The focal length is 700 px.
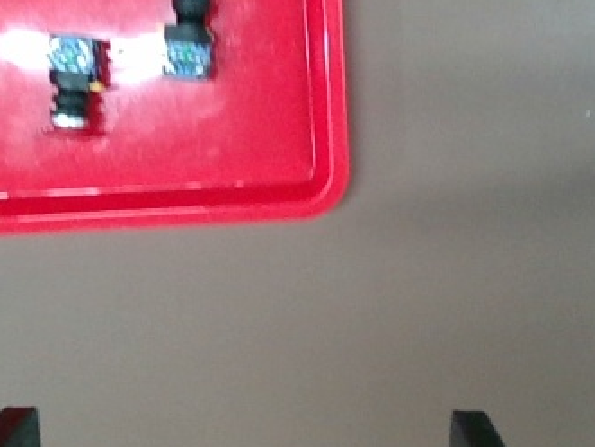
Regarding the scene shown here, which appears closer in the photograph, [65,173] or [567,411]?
[65,173]

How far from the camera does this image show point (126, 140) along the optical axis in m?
0.54

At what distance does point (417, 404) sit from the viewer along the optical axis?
0.59 m

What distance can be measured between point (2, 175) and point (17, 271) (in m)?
0.08

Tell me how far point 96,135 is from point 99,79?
4.4 centimetres

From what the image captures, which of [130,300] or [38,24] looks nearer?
[38,24]

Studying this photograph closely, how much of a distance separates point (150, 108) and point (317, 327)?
22.1 cm

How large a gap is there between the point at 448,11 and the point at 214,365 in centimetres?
33.8

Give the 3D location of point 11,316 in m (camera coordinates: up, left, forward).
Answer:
(-0.077, 0.235, 0.573)

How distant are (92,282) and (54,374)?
8.7 cm

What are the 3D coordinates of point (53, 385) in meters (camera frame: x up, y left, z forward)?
(-0.135, 0.205, 0.586)

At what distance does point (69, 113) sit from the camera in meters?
0.51

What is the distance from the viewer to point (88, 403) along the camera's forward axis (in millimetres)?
590

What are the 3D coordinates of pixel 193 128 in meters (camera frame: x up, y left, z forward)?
(0.074, 0.081, 0.538)

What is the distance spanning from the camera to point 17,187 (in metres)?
0.55

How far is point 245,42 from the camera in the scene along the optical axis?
0.52 metres

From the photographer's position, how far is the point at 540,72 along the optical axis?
53.1cm

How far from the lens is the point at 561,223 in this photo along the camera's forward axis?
1.827 ft

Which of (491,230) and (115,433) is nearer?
(491,230)

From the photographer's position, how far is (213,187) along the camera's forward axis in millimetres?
548

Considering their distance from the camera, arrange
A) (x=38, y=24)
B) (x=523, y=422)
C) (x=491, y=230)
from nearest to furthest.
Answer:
1. (x=38, y=24)
2. (x=491, y=230)
3. (x=523, y=422)

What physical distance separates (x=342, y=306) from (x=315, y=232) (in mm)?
65

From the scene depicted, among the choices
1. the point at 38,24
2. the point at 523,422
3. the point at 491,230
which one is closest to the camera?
the point at 38,24
